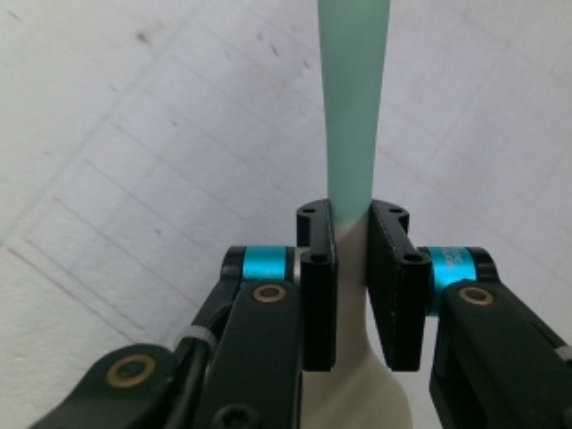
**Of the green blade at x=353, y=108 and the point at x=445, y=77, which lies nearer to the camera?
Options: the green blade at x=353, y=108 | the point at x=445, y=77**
the green blade at x=353, y=108

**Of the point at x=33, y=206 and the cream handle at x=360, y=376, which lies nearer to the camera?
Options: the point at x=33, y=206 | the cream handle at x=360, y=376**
the cream handle at x=360, y=376

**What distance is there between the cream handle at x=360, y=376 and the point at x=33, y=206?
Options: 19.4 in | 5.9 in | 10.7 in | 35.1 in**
5.9 in

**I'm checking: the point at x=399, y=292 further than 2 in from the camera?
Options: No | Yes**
Yes

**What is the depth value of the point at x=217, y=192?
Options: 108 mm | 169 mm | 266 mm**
169 mm

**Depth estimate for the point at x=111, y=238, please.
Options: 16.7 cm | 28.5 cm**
16.7 cm

